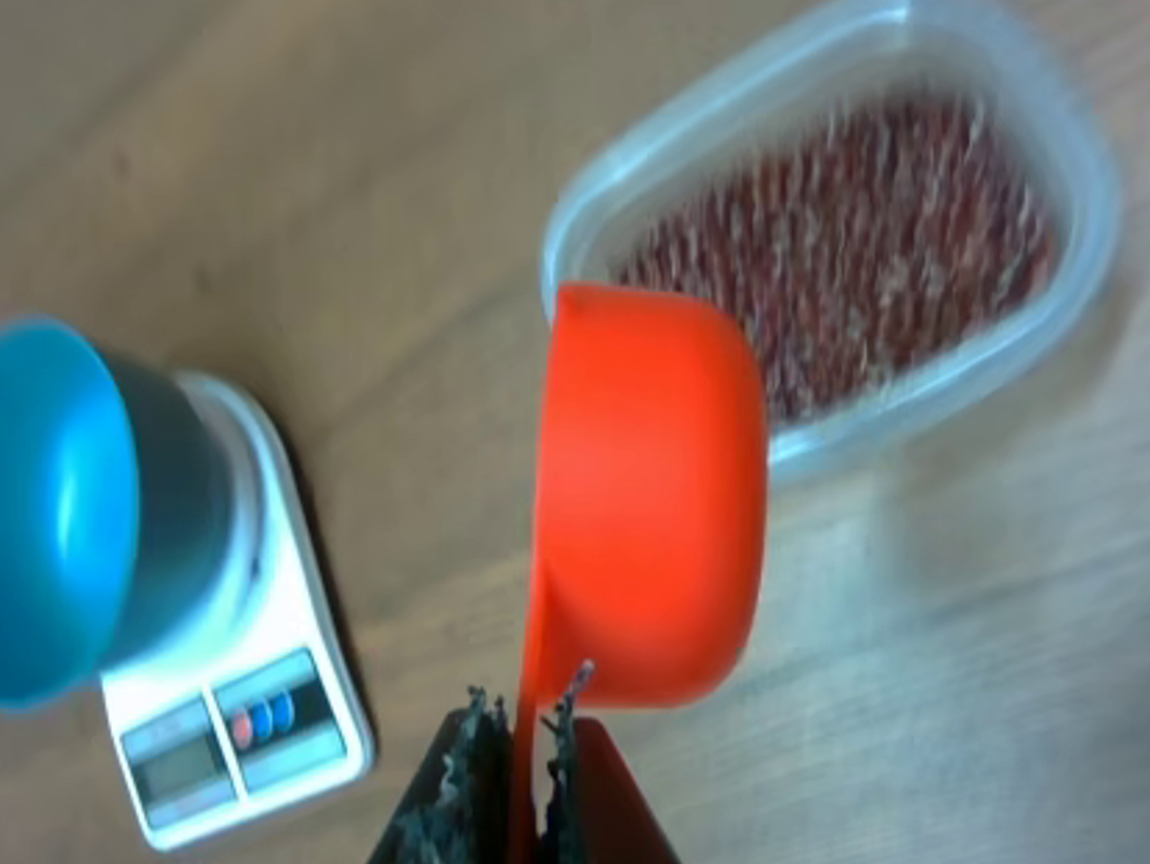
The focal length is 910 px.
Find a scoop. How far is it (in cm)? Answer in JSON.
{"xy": [654, 434], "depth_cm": 10.2}
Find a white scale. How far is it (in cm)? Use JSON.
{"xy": [240, 729], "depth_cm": 42.3}
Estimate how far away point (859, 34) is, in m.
0.265
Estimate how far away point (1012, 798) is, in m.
0.285
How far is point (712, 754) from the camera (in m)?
0.334
